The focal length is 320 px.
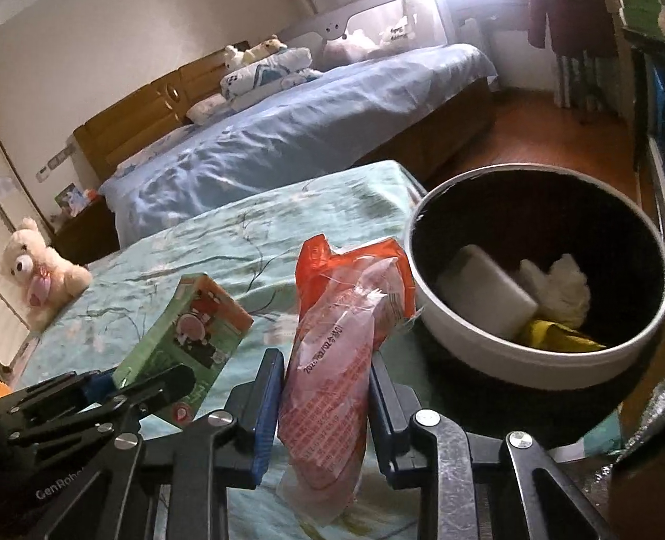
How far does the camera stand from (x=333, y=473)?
0.084 m

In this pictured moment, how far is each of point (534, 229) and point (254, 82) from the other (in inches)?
72.68

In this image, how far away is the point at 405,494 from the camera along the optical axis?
12.4cm

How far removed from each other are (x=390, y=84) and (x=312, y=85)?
25.62 inches

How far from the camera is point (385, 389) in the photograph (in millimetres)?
93

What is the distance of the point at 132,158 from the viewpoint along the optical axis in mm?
1837

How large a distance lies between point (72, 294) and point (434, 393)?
2.224 feet

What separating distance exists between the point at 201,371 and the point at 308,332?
0.091 meters

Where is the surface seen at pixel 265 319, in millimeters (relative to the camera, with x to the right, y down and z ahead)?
(-55, 40, 255)

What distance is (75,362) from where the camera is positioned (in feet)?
1.036

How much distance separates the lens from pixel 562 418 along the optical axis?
12.8cm

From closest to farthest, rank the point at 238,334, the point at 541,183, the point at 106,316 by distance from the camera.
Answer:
the point at 238,334, the point at 541,183, the point at 106,316

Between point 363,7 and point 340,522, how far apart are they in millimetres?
2350

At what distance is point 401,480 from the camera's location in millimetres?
65

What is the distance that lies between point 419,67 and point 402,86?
0.204 meters

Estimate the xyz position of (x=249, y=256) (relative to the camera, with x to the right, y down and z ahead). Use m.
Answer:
(-0.092, -0.016, 0.347)

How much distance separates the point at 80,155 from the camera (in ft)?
6.003

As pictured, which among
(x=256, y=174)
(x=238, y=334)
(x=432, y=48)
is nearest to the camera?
(x=238, y=334)

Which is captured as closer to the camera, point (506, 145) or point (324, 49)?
point (506, 145)

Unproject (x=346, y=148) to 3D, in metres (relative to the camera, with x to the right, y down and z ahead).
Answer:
(0.040, -0.339, 0.850)

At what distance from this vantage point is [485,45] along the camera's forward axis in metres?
1.656

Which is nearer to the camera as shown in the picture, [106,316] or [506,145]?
[106,316]

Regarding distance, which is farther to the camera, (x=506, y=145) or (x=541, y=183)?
(x=506, y=145)
